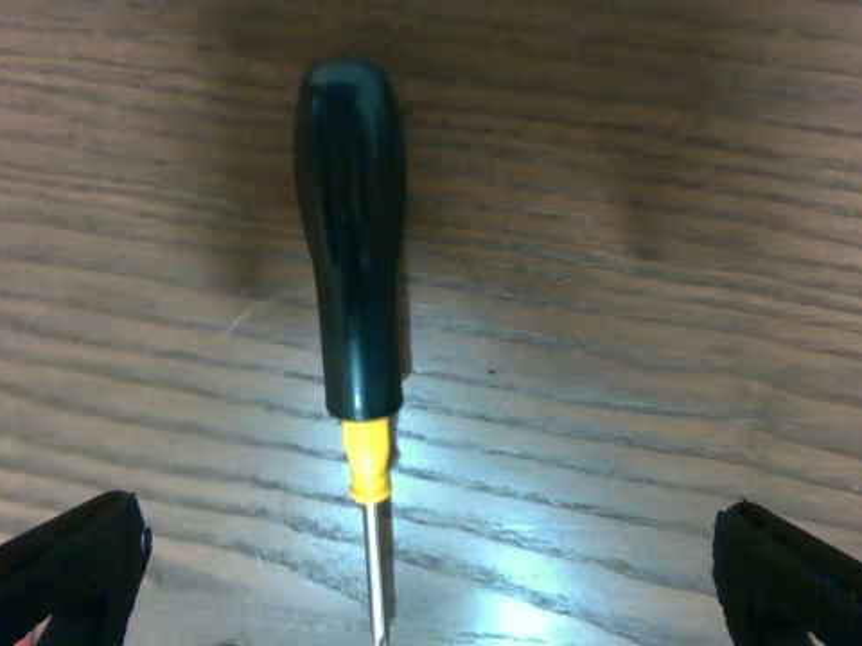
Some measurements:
For the screwdriver, what's the left/right correction for the gripper?
Answer: Something like 1.5 centimetres left.
Find how much the screwdriver is above or below the end effector axis, per the wrist camera.
Answer: 5.6 centimetres up relative to the gripper axis.
Determine the axial distance between the fingertips and the screwdriver.
Answer: Roughly 4.7 centimetres.
